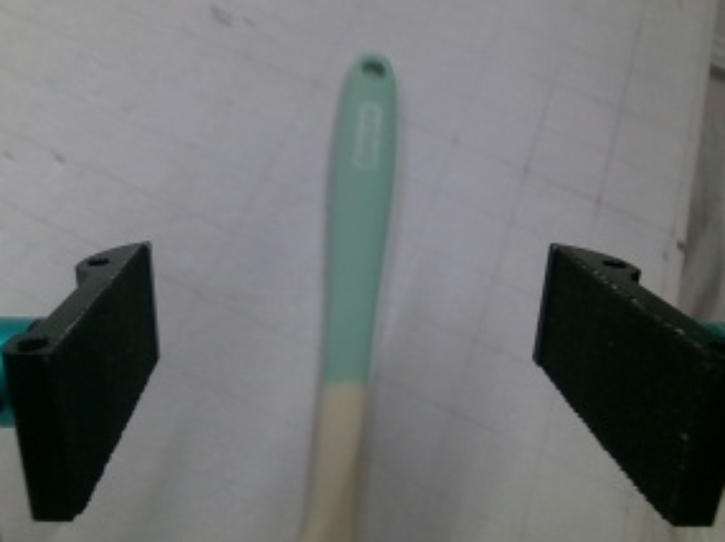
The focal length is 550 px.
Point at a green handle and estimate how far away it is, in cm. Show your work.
Location: (363, 143)
Opposite edges: (331, 217), (387, 220)
Span in pixels = sqrt((387 - 331)^2 + (220 - 217)^2) = 56 px
True span ≈ 1.6 cm
Distance = focal length * true span / span in pixels = 550 * 1.6 / 56 = 15.7 cm
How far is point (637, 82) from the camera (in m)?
0.191
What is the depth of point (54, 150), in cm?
16.2
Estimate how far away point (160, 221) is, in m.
0.155
